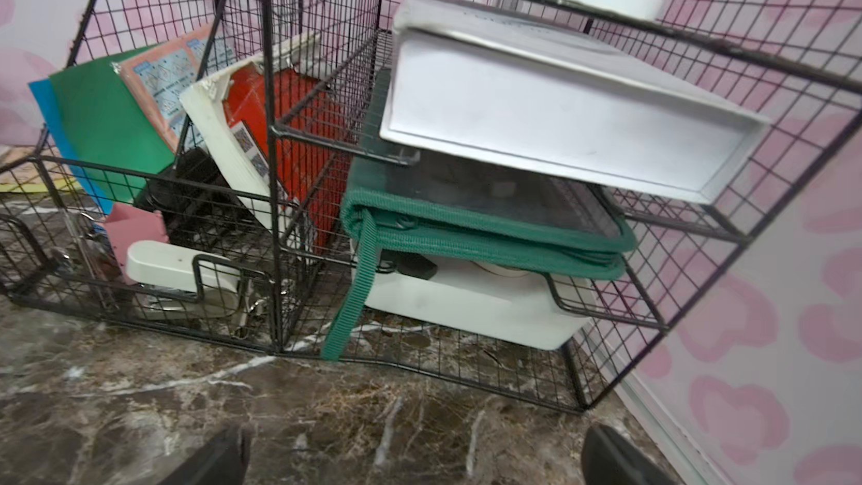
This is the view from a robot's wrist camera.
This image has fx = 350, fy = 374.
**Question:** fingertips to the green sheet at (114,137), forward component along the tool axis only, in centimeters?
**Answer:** 22.0 centimeters

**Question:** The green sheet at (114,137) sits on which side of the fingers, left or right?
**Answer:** Left

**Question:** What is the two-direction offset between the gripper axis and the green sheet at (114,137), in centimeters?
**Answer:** Left by 23.6 centimeters; up by 4.0 centimeters

